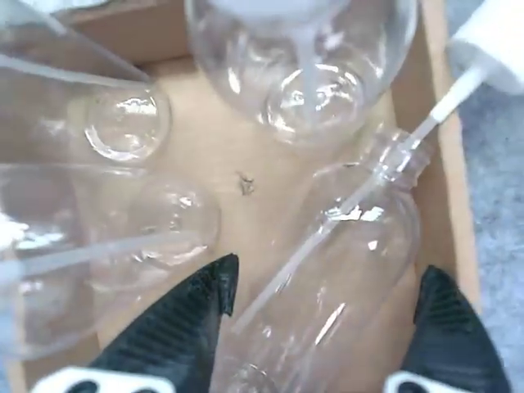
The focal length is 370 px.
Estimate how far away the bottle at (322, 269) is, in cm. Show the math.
True span ≈ 4.3 cm
Edge pixels: (286, 248), (381, 303)
Apparent span = sqrt((381 - 286)^2 + (303 - 248)^2) = 110 px
Distance = focal length * true span / apparent span = 370 * 4.3 / 110 = 14.5 cm
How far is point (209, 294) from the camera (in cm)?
10.6
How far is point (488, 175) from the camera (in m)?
0.140
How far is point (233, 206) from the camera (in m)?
0.155
